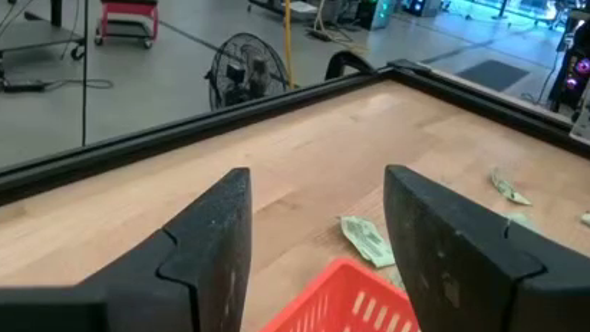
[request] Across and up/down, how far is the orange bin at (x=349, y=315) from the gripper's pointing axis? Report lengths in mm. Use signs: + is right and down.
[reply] (+33, +148)
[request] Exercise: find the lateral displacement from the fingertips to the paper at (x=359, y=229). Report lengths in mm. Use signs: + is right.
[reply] +62
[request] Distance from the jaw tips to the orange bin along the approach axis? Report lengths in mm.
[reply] 107
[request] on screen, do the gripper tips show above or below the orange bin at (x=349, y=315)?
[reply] above
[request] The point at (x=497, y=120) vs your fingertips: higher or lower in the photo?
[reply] higher
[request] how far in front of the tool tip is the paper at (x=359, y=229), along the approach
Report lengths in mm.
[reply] 231
